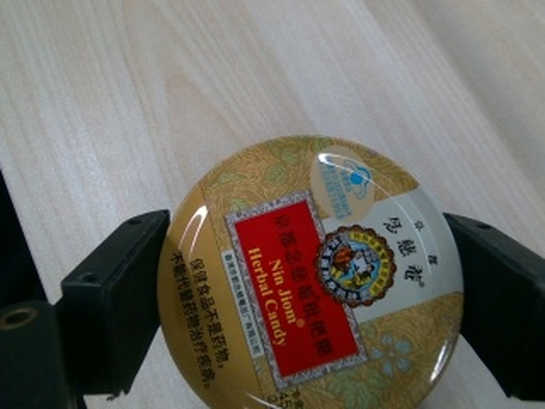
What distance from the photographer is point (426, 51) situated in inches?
5.29

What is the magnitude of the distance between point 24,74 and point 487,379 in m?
0.19

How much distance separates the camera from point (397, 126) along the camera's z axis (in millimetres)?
129

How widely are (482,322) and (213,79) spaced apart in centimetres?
11.0

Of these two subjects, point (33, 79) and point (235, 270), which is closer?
point (235, 270)

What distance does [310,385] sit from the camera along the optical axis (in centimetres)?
7.5

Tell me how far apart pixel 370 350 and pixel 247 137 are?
0.261ft

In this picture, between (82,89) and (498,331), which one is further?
(82,89)

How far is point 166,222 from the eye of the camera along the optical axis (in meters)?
0.09

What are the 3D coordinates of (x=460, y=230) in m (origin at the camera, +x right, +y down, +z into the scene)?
(0.043, 0.006, 0.085)

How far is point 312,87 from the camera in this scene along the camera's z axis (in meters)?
0.13

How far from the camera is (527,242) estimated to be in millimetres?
120

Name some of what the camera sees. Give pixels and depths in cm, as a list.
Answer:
- round candy tin (314, 276): 7.9 cm

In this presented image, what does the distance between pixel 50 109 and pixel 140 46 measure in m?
0.04

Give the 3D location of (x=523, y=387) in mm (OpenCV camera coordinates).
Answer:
(46, 33, 68)

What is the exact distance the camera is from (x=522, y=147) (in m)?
0.13

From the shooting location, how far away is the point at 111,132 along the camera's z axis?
12.9 centimetres
